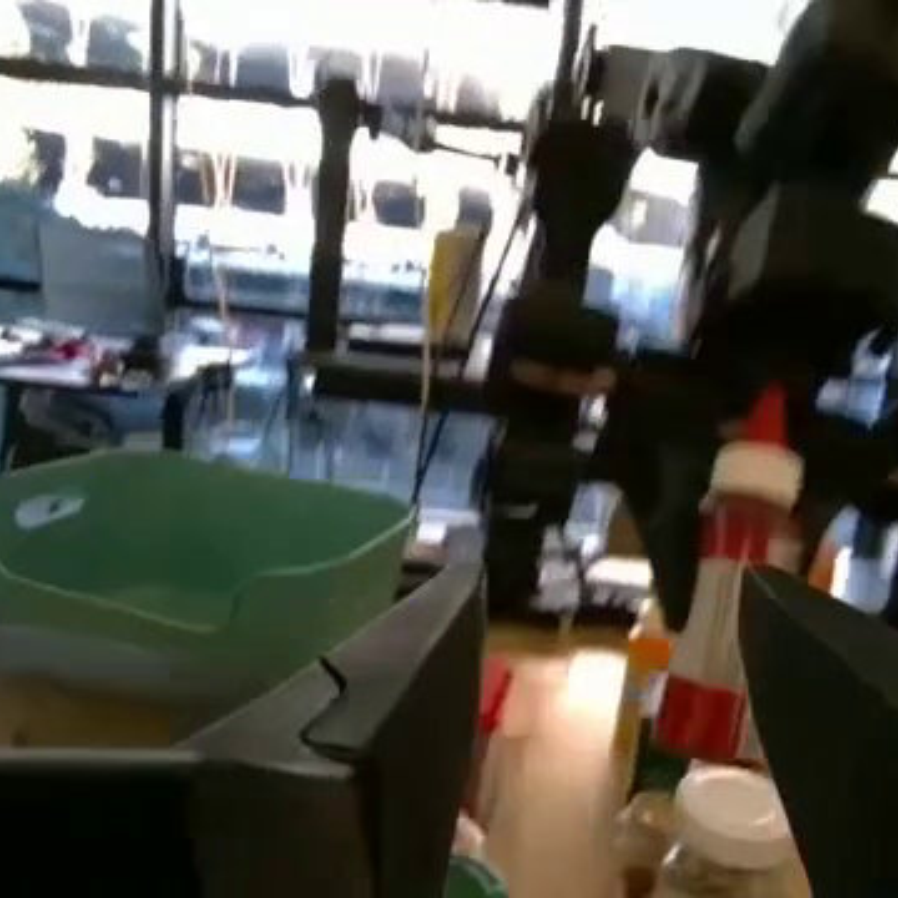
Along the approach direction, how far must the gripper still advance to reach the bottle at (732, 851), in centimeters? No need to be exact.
13 cm
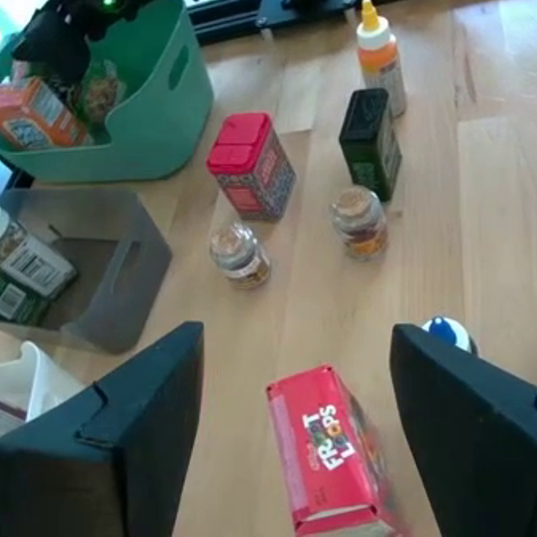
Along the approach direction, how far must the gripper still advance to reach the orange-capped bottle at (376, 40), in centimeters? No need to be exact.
38 cm
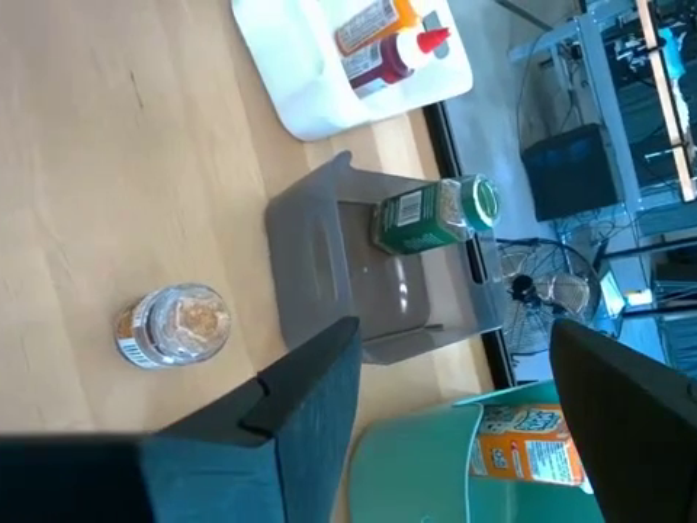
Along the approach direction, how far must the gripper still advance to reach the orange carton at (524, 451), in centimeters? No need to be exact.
23 cm
